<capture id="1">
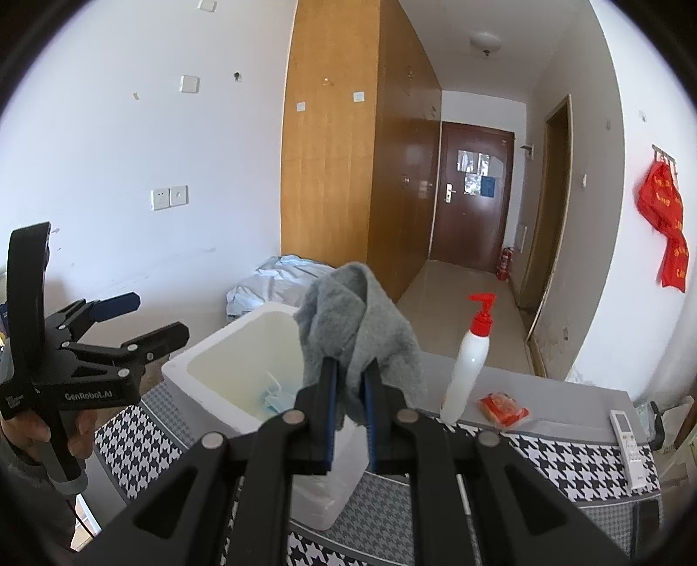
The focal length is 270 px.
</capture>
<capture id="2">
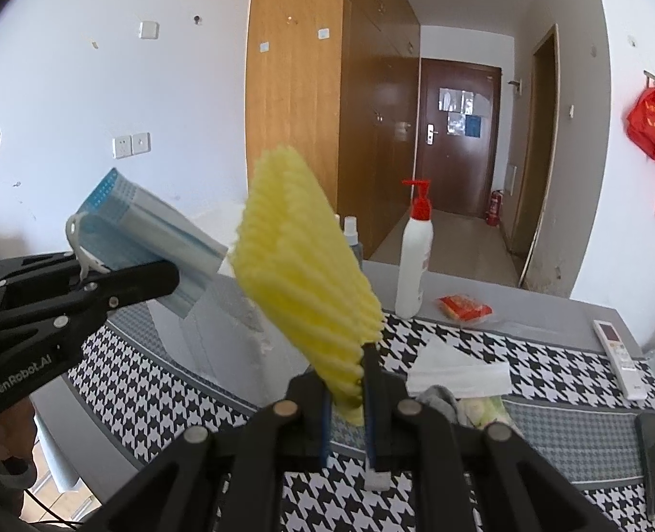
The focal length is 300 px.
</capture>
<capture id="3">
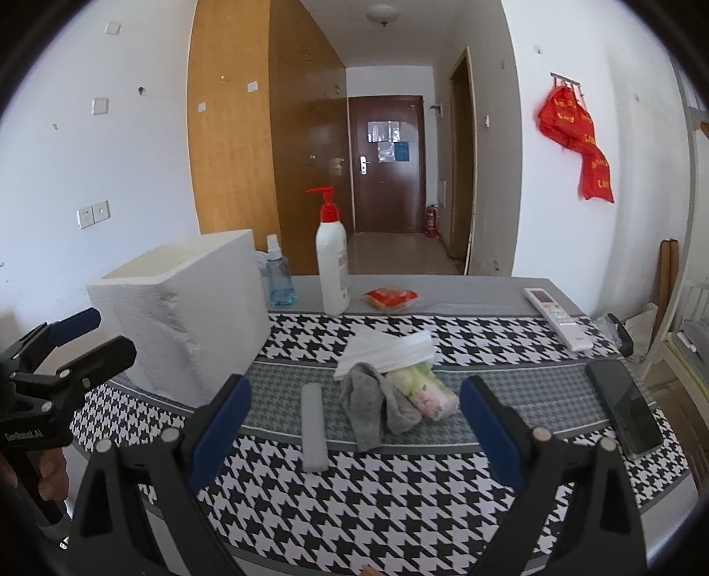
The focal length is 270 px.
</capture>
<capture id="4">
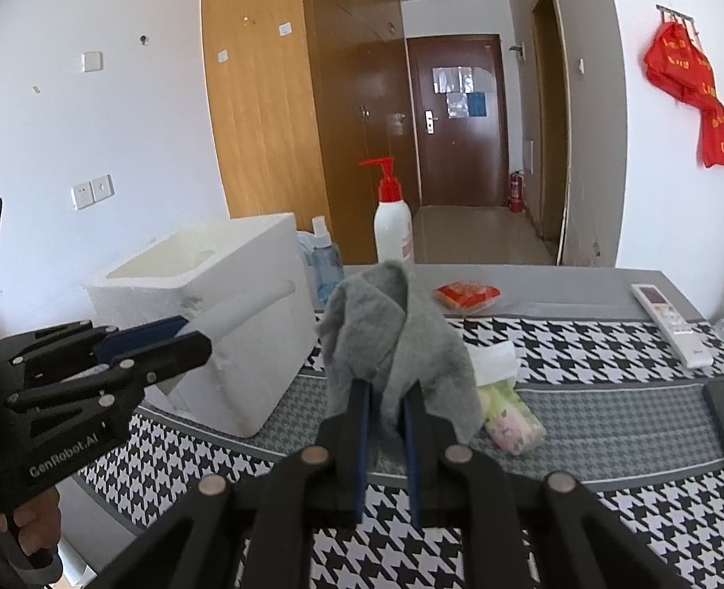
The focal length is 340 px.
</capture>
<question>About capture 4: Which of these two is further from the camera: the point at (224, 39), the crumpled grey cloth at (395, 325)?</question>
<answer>The point at (224, 39)</answer>
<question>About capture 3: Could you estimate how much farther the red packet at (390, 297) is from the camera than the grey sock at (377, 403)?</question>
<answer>8.0 in</answer>
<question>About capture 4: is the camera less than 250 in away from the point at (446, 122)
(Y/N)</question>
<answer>Y</answer>
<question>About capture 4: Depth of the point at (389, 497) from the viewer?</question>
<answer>8.6 in</answer>
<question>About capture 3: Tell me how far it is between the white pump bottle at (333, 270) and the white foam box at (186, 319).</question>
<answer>9.1 in</answer>
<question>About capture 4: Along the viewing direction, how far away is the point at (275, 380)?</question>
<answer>12.6 in</answer>
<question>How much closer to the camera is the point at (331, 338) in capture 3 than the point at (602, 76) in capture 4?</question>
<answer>21.8 in</answer>
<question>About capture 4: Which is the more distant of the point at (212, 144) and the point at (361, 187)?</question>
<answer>The point at (361, 187)</answer>
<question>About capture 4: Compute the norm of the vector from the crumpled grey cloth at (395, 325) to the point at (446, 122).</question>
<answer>149.7 in</answer>
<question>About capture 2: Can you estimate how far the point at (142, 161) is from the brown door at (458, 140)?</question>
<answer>134.7 in</answer>
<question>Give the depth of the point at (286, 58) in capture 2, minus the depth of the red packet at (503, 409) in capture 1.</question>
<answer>36.7 in</answer>
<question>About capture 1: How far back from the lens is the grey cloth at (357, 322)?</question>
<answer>4.3 in</answer>
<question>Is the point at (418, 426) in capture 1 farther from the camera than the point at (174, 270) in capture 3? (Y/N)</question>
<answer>N</answer>
